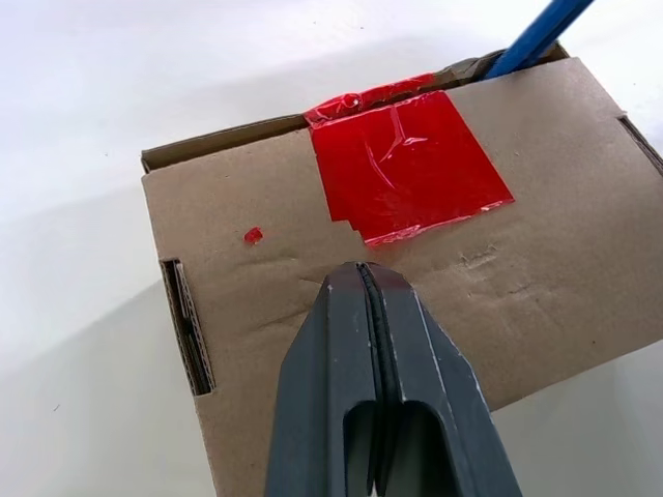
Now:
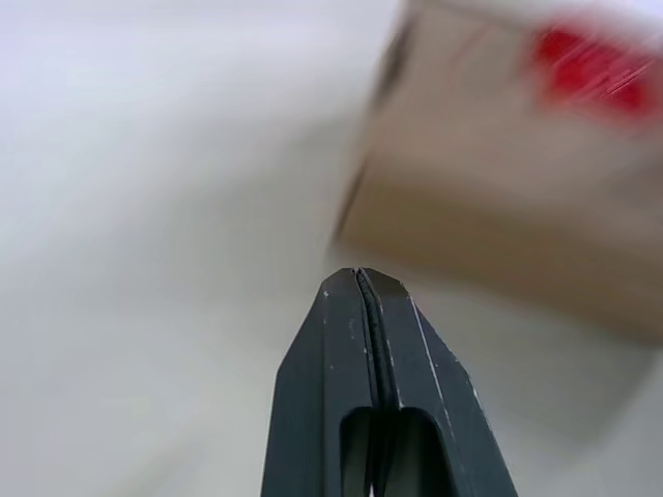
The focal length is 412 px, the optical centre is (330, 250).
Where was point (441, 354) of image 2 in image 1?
on the gripper
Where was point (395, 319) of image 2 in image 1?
on the gripper
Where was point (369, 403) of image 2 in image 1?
on the gripper
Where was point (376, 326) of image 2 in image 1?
on the gripper
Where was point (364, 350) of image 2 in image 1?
on the gripper
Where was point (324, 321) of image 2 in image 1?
on the gripper
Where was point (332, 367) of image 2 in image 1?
on the gripper
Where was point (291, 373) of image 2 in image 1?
on the gripper
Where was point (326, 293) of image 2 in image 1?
on the gripper
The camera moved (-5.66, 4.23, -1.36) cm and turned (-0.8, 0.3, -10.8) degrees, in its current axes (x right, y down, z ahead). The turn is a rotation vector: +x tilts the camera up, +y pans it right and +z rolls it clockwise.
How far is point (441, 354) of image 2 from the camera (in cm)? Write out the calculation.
Match in image 1: it moves with the camera, so can't triangulate
Depth by eye ≈ 6.5 cm
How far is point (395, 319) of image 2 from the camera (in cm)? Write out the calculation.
Match in image 1: it moves with the camera, so can't triangulate
Depth by eye ≈ 6.8 cm
